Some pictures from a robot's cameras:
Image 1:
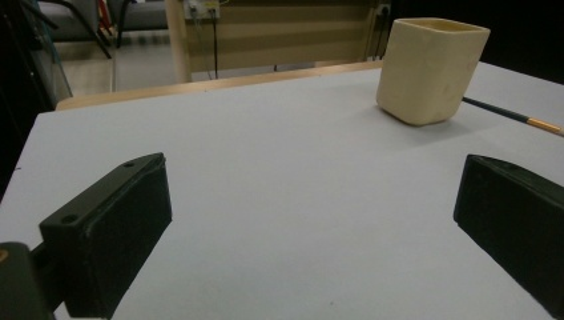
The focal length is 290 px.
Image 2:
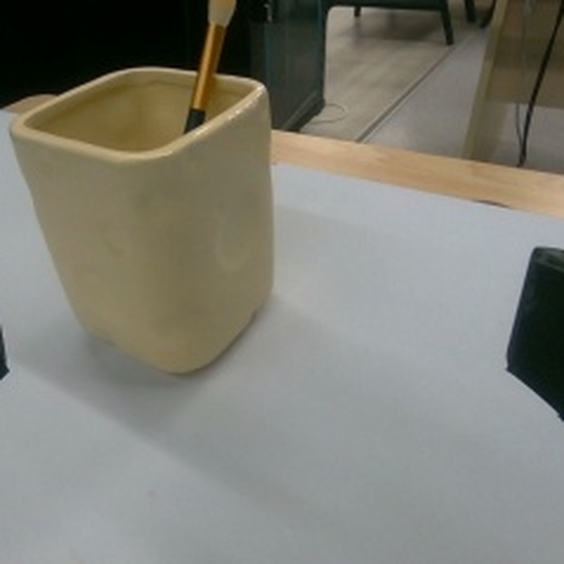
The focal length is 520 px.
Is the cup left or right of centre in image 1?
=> Right.
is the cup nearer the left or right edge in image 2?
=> Left.
